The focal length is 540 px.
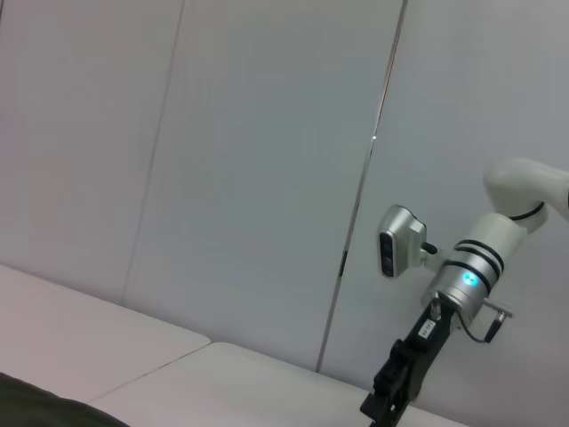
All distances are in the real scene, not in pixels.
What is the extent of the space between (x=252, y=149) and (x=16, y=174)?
0.465m

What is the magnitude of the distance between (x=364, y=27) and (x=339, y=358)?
0.508 meters

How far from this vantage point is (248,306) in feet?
2.895

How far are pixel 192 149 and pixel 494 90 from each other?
0.475 m

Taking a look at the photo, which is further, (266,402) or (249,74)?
(249,74)

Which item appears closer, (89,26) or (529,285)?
(529,285)

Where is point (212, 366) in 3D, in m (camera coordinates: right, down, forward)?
(-0.093, 0.212, 0.769)

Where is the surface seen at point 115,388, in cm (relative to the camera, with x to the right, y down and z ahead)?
(-18.9, 19.9, 63.2)

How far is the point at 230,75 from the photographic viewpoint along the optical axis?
891mm

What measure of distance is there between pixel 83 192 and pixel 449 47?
25.82 inches

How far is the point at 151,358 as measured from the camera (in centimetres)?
74.2

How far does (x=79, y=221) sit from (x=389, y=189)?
1.804ft

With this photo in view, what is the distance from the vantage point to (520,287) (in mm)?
763

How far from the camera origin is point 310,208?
852 millimetres

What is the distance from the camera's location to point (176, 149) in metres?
0.920

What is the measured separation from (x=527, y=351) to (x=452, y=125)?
0.334 m

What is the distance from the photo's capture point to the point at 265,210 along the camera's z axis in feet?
2.867

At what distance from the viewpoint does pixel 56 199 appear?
990 millimetres

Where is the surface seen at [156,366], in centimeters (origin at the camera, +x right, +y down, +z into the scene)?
(-16.1, 19.9, 72.3)

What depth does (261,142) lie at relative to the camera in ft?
2.873

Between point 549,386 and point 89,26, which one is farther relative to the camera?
point 89,26
